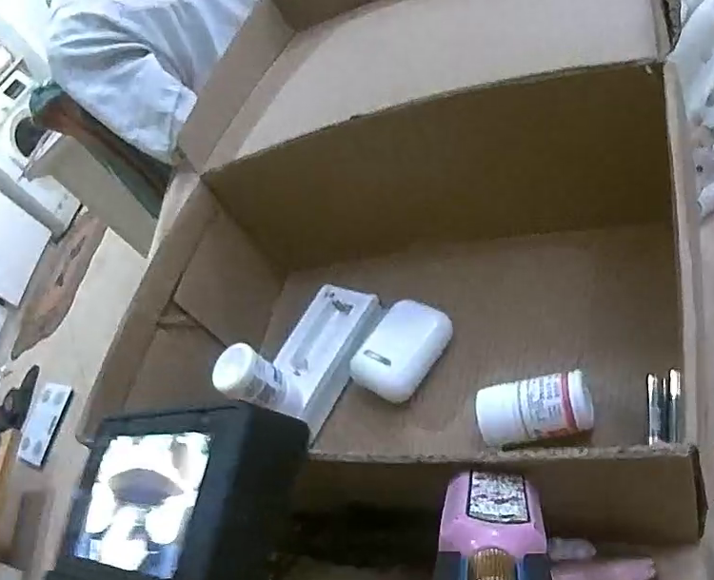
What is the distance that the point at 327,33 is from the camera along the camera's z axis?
0.412 metres

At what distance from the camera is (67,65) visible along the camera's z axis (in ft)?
1.863

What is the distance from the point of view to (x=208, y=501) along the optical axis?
0.139 meters

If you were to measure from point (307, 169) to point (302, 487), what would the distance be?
187mm

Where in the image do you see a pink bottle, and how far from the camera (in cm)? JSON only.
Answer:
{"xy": [491, 515], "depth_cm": 12.1}

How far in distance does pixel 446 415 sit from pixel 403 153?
5.47 inches

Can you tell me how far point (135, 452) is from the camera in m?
0.173

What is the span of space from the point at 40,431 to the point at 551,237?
174.3 cm

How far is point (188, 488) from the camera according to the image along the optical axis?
147 mm

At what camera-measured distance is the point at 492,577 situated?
0.328ft

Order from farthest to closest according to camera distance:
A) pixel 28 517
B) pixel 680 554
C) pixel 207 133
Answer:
1. pixel 28 517
2. pixel 207 133
3. pixel 680 554

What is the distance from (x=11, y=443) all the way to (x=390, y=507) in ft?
5.046

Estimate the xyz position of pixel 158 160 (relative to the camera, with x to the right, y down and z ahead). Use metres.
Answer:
(-0.239, -0.161, 0.663)

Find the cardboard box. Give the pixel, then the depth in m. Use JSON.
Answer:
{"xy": [593, 481], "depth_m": 0.145}

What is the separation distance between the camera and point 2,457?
1.333m

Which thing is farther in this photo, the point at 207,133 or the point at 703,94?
the point at 207,133

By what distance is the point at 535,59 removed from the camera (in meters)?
0.252

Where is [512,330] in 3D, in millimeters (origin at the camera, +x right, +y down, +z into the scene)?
(79, 20, 290)

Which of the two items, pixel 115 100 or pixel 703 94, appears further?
pixel 115 100
